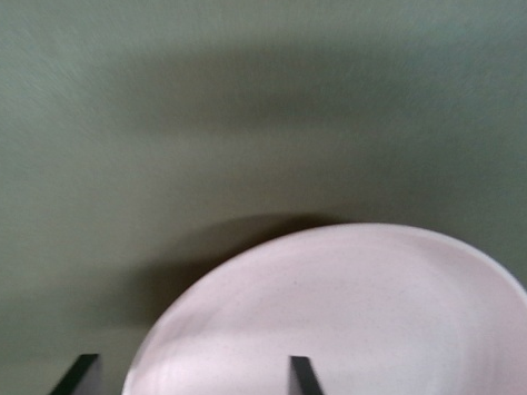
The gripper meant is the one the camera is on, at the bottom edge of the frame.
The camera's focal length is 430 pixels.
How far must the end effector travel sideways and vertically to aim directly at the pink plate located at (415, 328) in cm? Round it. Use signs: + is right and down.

11, -1

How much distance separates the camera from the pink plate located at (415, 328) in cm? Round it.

21

